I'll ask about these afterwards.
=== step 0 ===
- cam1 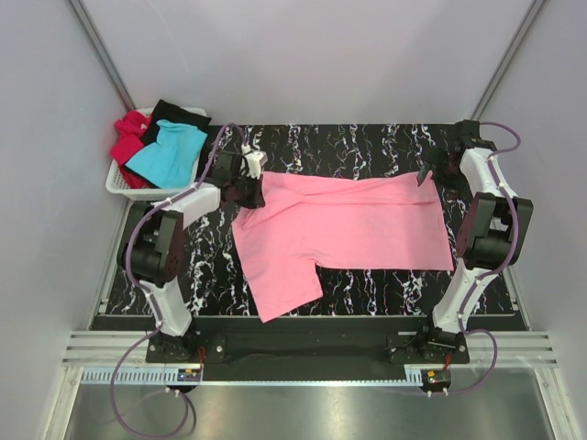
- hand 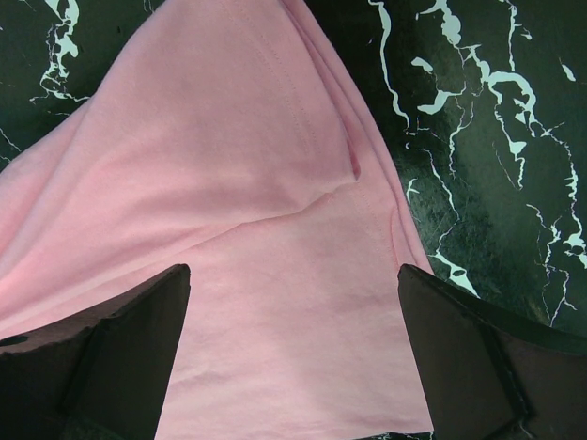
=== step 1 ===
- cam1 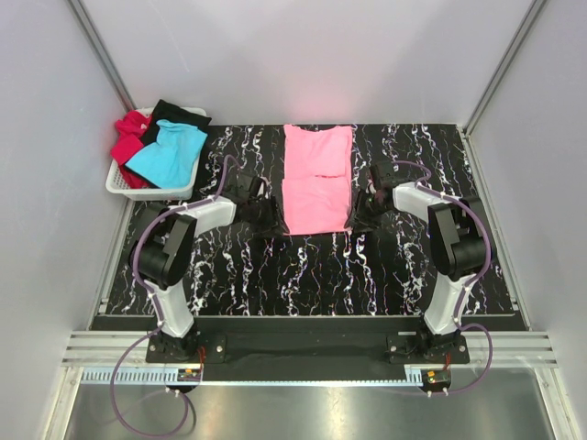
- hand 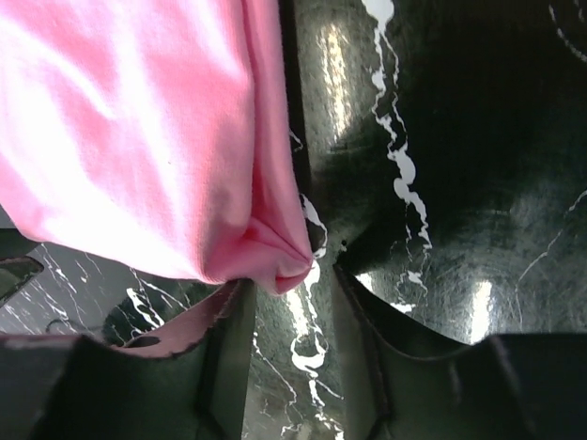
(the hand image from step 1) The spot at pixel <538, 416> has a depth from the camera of 30 millimetres.
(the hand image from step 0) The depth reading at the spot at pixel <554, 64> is 176 millimetres.
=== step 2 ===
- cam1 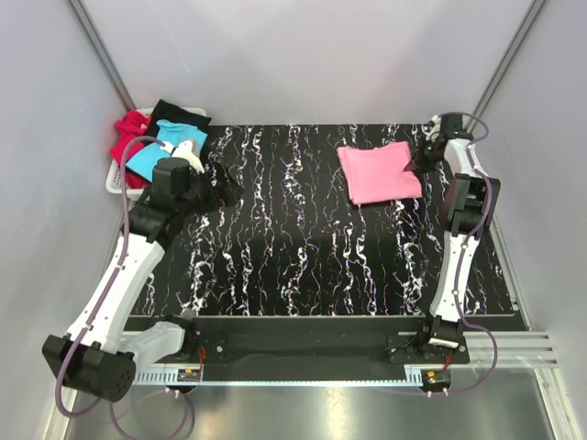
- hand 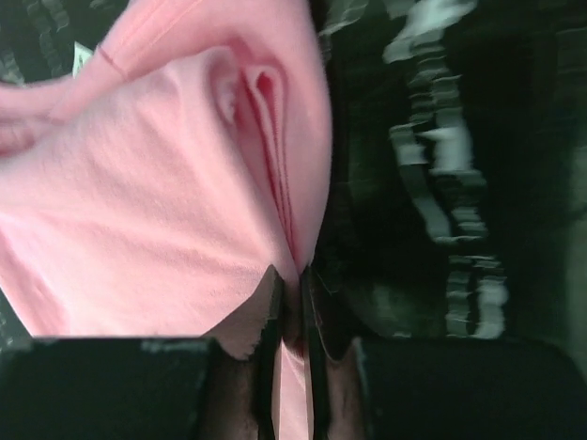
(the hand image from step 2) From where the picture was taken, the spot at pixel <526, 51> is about 100 millimetres away.
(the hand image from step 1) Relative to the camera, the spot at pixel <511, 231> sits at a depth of 108 millimetres.
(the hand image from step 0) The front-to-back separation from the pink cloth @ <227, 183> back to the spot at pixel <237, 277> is 37 millimetres.
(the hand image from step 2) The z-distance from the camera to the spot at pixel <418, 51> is 111 millimetres.
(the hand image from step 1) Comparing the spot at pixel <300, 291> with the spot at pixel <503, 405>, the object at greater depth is the spot at pixel <300, 291>.
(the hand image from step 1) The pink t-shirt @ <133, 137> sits 129 millimetres from the camera.
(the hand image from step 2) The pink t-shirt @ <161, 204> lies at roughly 135 millimetres from the camera.
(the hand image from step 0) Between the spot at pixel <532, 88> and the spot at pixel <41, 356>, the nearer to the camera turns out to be the spot at pixel <41, 356>.
